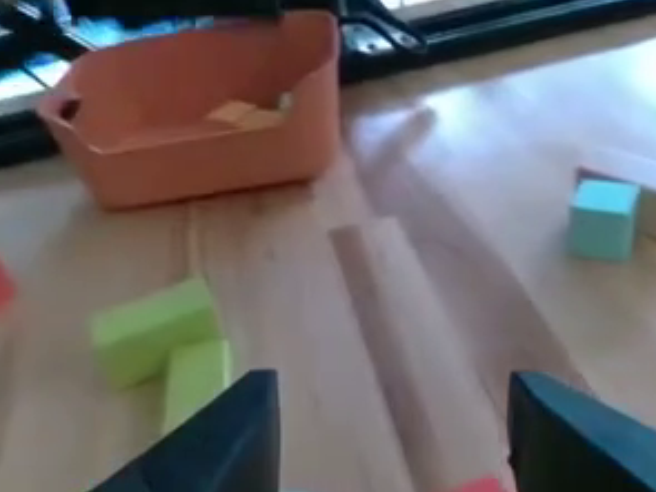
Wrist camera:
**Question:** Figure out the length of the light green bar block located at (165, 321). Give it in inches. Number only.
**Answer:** 2.4

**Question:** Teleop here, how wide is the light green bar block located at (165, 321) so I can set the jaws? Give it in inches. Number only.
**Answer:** 1.3

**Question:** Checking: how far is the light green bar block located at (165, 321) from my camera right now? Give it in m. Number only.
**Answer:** 0.354

